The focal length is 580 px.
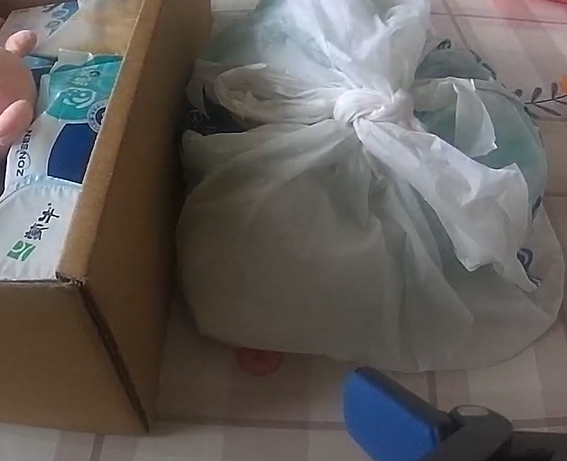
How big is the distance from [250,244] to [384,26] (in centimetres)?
12.0

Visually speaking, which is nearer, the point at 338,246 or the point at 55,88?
the point at 338,246

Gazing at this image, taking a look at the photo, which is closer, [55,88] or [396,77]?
[396,77]

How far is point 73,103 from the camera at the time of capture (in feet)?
1.03

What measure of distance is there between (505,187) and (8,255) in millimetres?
212

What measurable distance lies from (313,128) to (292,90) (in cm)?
3.0

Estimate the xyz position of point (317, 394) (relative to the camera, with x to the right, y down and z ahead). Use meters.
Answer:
(0.017, 0.075, 0.269)

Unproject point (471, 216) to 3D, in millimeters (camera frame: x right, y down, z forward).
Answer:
(82, -6, 248)

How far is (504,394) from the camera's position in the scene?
26.7cm

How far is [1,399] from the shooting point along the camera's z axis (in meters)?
0.22

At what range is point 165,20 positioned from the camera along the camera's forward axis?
0.896ft

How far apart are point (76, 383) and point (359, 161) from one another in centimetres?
15.1

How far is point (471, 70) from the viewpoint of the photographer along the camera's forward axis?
0.991ft

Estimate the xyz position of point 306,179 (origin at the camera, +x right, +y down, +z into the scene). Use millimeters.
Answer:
(10, -22, 258)

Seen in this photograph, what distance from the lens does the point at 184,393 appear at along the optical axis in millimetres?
264

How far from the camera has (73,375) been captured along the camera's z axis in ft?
0.67

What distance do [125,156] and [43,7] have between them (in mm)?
337

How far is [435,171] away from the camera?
0.25m

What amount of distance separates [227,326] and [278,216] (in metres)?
0.05

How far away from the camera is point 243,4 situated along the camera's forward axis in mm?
529

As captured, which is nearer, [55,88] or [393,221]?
[393,221]
